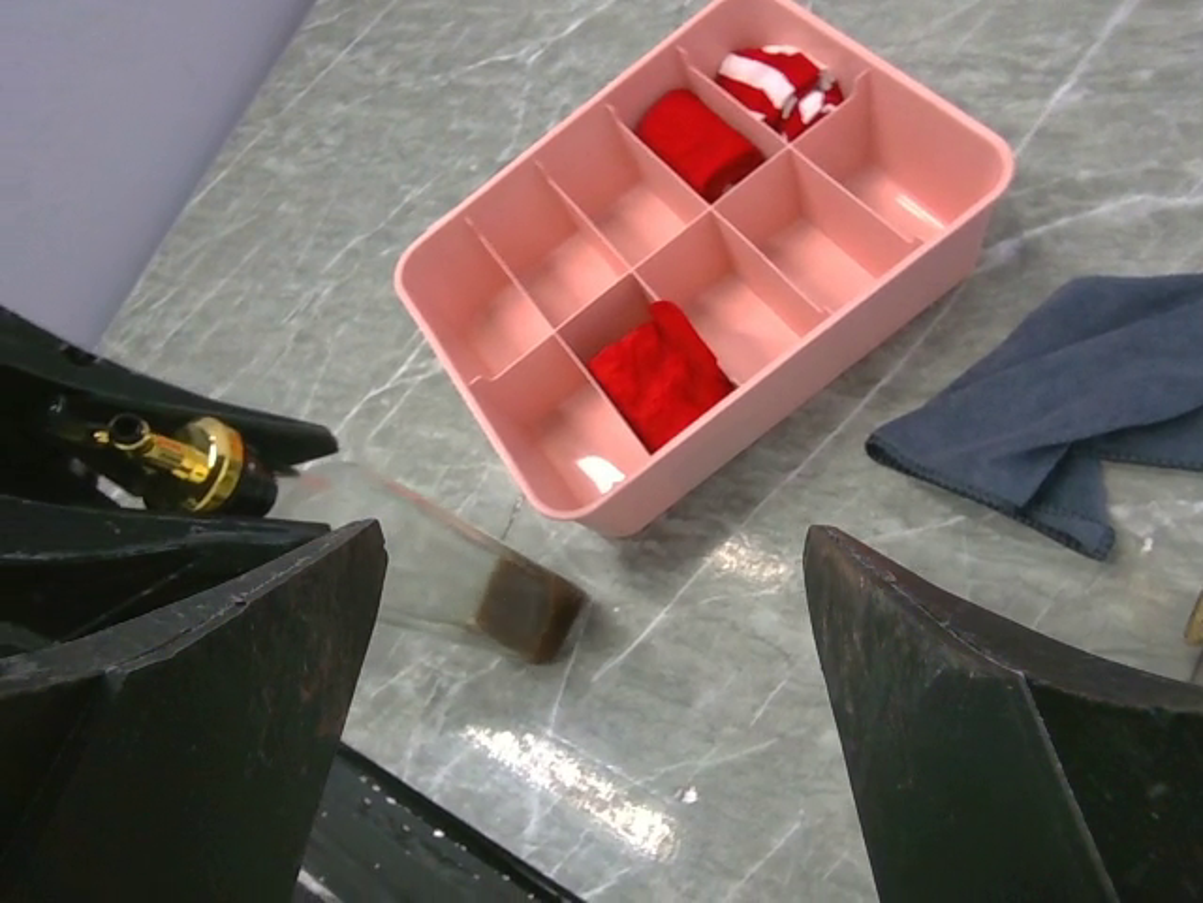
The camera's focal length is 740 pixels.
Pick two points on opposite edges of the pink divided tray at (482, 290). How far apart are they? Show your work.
Real size: about 30.5 cm
Edge pixels: (477, 420), (914, 81)
Size in the image = sqrt((914 - 477)^2 + (420 - 81)^2) = 553 px
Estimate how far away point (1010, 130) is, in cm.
46.5
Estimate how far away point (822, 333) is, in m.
0.369
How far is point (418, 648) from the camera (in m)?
0.475
